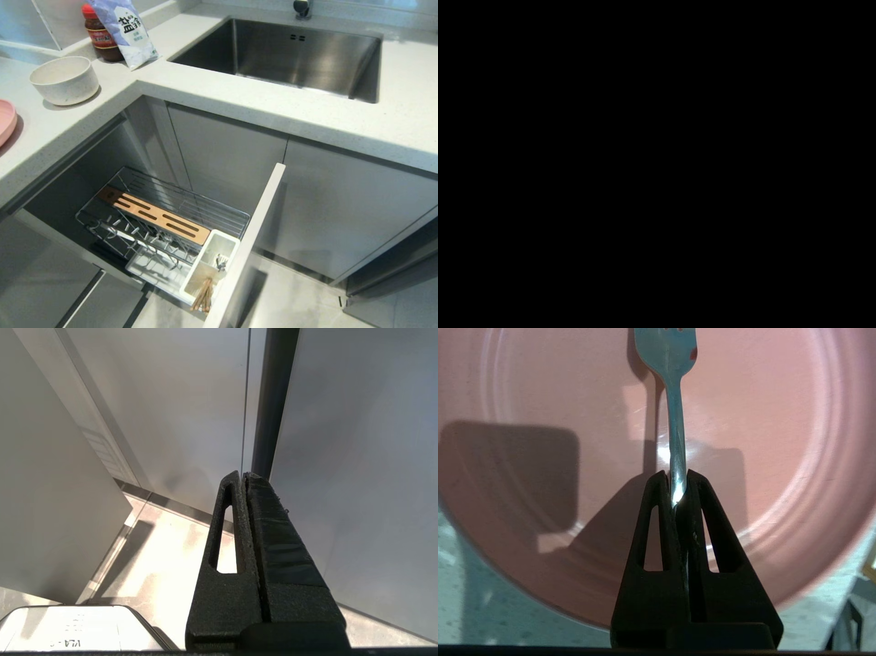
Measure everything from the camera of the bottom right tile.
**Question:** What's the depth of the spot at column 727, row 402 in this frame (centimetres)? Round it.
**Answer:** That's 14 cm.

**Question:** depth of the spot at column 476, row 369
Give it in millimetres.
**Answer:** 114 mm, roughly.

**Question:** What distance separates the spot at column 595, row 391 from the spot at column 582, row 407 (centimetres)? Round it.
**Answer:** 1 cm

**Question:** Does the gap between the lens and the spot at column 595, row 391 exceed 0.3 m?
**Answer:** no

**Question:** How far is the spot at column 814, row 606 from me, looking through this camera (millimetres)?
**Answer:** Estimated at 160 mm.

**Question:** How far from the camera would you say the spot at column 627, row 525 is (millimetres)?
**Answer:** I'd estimate 137 mm.

